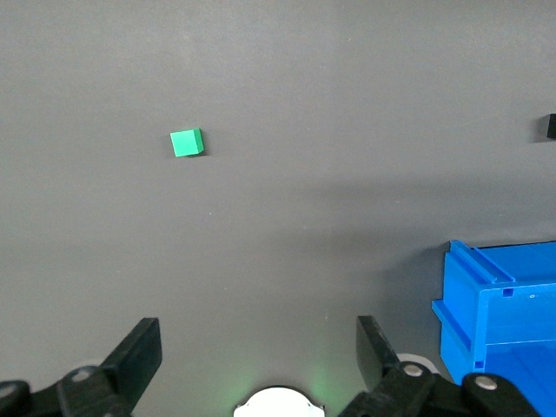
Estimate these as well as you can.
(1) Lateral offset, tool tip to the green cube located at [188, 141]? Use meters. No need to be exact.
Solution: left by 0.13 meters
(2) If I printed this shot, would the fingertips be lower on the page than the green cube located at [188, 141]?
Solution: yes
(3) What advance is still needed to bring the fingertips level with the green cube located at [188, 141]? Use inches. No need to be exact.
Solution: around 13 inches
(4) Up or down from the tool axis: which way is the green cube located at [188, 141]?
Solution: up
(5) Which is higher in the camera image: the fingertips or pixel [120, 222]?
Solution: pixel [120, 222]
